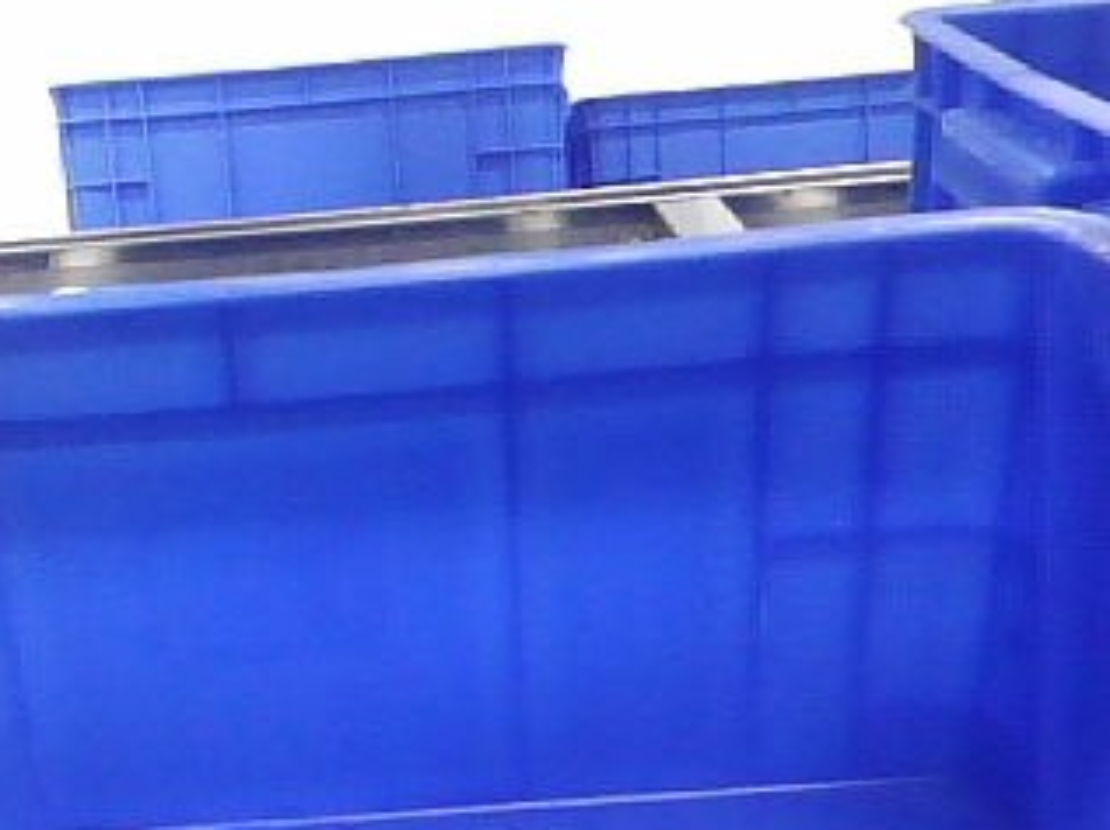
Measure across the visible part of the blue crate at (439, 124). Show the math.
Real size ~ 43.2 cm
Edges: (63, 159), (565, 116)
Size in pixels = sqrt((565 - 63)**2 + (159 - 116)**2) = 504 px
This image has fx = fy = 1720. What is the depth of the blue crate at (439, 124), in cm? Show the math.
Depth = focal length * real size / size in pixels = 1720 * 43.2 / 504 = 147.4 cm
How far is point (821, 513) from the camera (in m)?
0.46
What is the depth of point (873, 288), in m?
0.43
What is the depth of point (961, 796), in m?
0.48
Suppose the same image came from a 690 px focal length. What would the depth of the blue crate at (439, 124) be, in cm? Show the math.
Depth = focal length * real size / size in pixels = 690 * 43.2 / 504 = 59.1 cm
